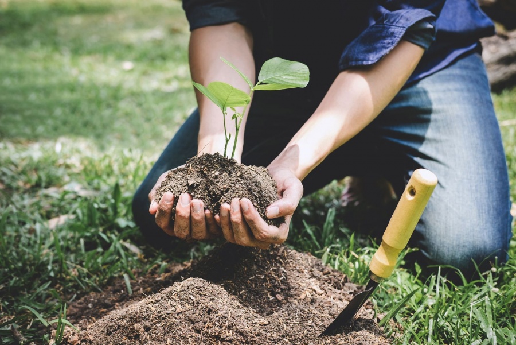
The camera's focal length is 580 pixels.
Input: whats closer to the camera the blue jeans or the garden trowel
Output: the garden trowel
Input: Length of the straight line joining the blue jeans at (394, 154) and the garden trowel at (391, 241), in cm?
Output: 37.0 centimetres
